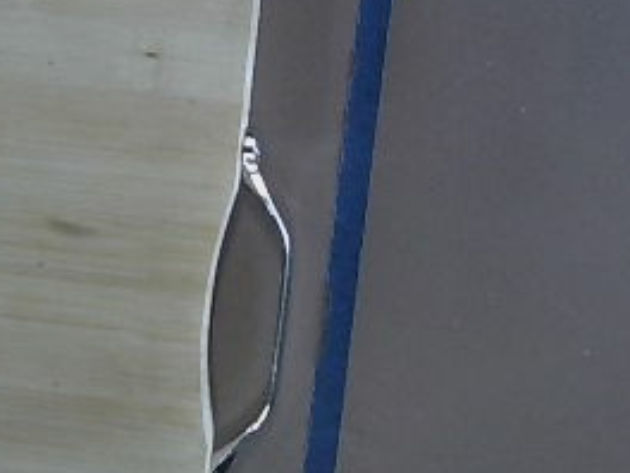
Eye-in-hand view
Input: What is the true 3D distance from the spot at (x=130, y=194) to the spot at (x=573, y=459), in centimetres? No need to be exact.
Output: approximately 17 centimetres
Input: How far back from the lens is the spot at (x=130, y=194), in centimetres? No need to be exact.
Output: approximately 35 centimetres
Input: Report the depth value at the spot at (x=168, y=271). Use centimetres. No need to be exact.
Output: approximately 35 centimetres
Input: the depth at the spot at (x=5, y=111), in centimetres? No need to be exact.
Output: approximately 34 centimetres
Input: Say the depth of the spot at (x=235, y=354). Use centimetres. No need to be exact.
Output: approximately 36 centimetres
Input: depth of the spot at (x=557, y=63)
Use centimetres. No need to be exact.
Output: approximately 35 centimetres
